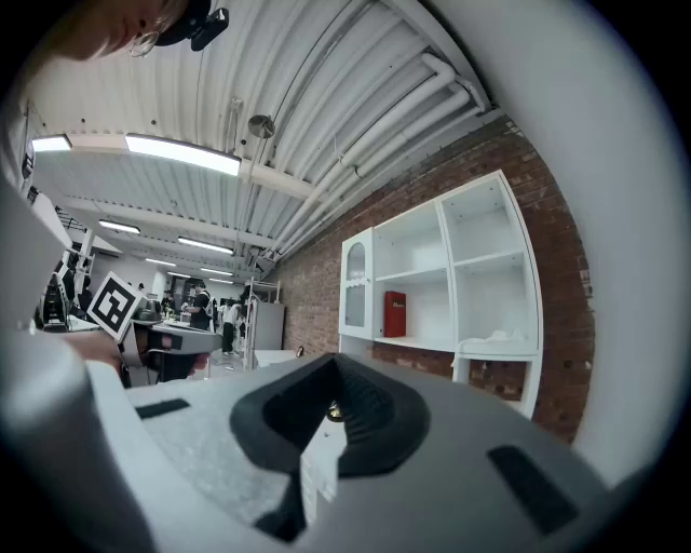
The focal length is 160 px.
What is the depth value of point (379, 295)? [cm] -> about 88.3 centimetres
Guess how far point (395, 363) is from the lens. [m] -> about 0.995 metres
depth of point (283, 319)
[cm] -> about 280.9 centimetres
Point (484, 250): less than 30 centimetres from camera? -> no
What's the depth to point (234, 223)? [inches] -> about 104.4 inches
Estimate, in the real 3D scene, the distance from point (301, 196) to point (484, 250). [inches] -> about 71.4 inches
